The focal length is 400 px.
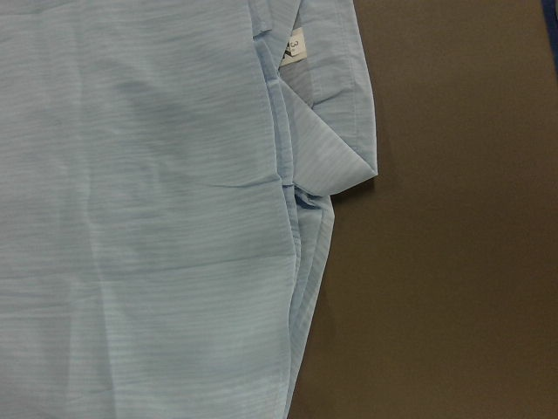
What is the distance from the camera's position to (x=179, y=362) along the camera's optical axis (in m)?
0.30

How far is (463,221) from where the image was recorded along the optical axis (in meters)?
0.28

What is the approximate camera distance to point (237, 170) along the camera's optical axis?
305 mm

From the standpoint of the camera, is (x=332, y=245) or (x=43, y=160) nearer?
(x=332, y=245)

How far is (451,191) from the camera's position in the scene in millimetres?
279

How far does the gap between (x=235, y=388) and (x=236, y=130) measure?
0.19 meters

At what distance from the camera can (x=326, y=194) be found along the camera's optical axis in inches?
11.35

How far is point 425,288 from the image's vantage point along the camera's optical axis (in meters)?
0.28

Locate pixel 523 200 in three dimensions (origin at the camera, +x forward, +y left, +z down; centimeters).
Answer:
(27.0, -16.3, -0.5)

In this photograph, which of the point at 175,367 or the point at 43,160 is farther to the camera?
the point at 43,160

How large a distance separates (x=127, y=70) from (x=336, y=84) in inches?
6.64

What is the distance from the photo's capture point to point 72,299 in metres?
0.32

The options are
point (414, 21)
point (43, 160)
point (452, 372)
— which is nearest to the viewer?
point (452, 372)

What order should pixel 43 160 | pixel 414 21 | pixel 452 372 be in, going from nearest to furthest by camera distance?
pixel 452 372 → pixel 414 21 → pixel 43 160

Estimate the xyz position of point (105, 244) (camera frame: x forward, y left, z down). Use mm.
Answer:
(320, 138, 29)

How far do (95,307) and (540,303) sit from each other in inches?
12.59

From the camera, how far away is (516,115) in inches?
10.84

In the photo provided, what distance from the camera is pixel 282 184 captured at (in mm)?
295

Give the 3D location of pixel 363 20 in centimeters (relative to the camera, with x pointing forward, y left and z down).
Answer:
(30.0, -6.2, -14.0)

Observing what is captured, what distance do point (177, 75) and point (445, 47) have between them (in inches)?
7.99

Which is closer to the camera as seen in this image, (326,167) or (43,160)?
(326,167)

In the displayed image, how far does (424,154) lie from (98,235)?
25.6 centimetres

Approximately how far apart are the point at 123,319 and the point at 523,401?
28.6 cm
